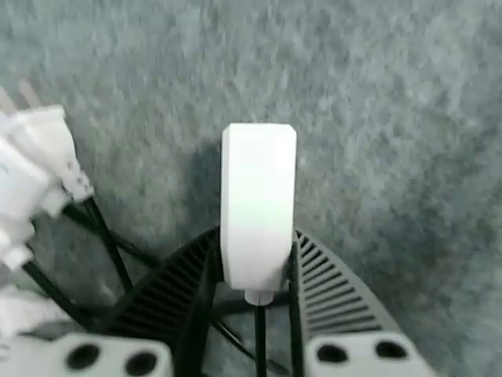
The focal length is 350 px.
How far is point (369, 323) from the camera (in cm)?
8.1
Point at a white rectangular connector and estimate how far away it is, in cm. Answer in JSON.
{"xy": [259, 151], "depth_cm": 10.1}
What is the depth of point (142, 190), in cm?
15.1
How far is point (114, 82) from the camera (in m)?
0.14
